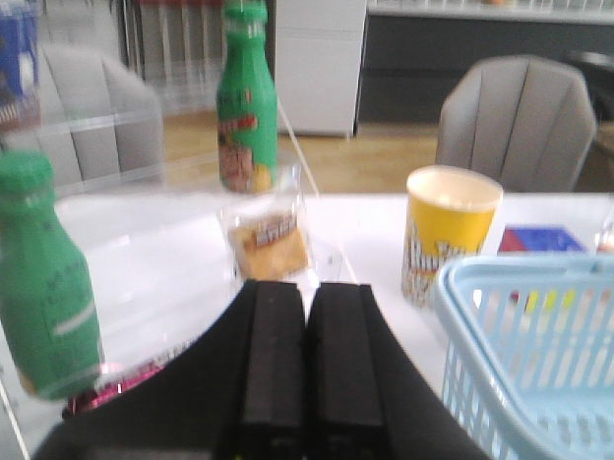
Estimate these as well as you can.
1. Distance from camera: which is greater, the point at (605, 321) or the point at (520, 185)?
the point at (520, 185)
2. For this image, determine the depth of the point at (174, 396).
7.2 centimetres
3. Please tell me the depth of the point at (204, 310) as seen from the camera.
65.8 centimetres
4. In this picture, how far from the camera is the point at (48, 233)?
34.0 centimetres
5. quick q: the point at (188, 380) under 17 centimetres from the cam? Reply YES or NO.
YES
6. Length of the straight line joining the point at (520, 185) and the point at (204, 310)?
143.4 centimetres
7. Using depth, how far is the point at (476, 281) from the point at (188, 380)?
43.1 centimetres
